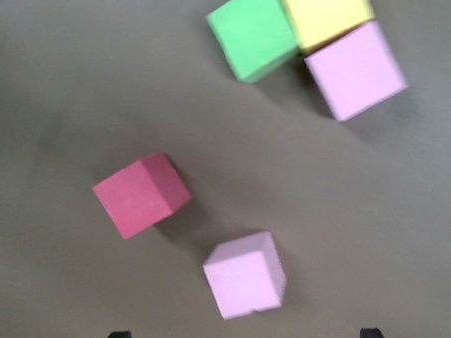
(1) If the image were displayed upside down on a monitor, which of the pink block at (x=147, y=191) or the green block at (x=251, y=27) would a viewer see further down the screen?
(A) the green block
(B) the pink block
Solution: (A) the green block
(2) Looking at a see-through print of this image from the printed side, is the pink block at (x=147, y=191) to the left or right of the green block at (x=251, y=27)?
(A) left
(B) right
Solution: (A) left
(3) A tray lid slides in from the camera's right side. Which is hidden first: the green block at (x=251, y=27) or the pink block at (x=147, y=191)?
(A) the green block
(B) the pink block
Solution: (A) the green block
